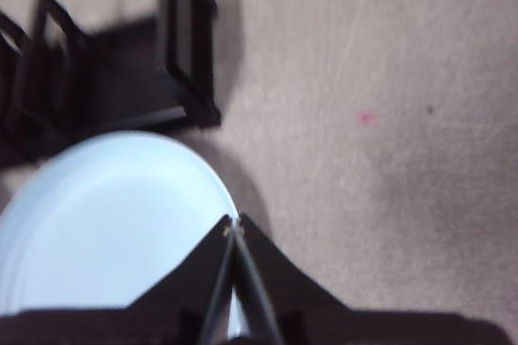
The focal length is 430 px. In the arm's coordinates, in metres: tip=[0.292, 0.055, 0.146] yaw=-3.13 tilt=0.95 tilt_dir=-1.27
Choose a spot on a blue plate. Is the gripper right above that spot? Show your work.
Blue plate: at (109, 217)
Where the gripper would land: (320, 302)
Gap right in the image ≈ -0.146 m
Gap up in the image ≈ 0.064 m
Image right, in the arm's axes = (cos(yaw), sin(yaw)) = (cos(-3.13), sin(-3.13)) = (-1.000, -0.012)
Image up, in the arm's axes = (-sin(yaw), cos(yaw)) = (0.012, -1.000)
Move = gap right × image right + gap up × image up = -0.146 × (-1.000, -0.012) + 0.064 × (0.012, -1.000) = (0.147, -0.062) m
New position = tip + move = (0.292, 0.055) + (0.147, -0.062) = (0.439, -0.007) m
Distance to move = √(0.147² + (-0.062)²) = 0.160 m
Lined up (within 0.02 m)? 0.160 ≥ 0.02, so no
